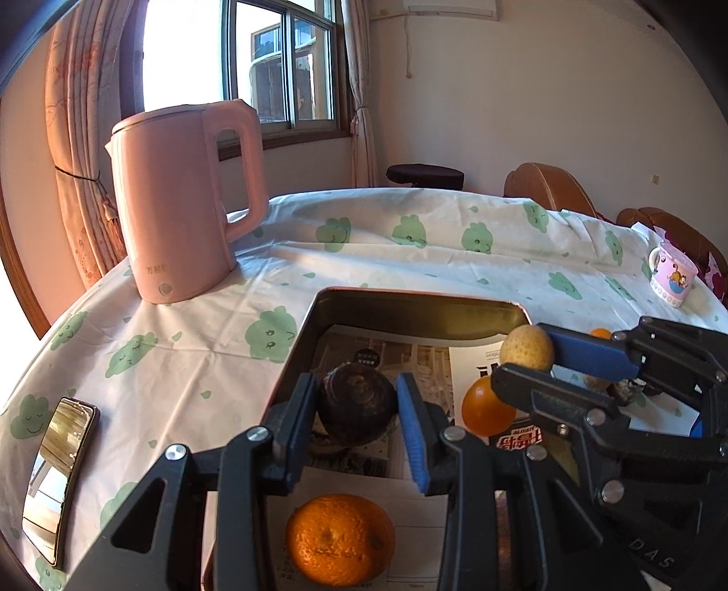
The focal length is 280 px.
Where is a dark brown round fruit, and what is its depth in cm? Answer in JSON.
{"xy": [356, 403], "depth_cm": 10.8}
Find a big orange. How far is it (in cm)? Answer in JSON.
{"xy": [339, 538], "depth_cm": 7.7}
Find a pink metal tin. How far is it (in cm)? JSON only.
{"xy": [409, 304], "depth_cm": 19.3}
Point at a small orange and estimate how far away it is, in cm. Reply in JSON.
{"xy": [487, 407], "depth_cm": 13.1}
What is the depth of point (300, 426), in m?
0.084
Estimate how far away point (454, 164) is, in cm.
205.7
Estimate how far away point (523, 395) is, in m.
0.088
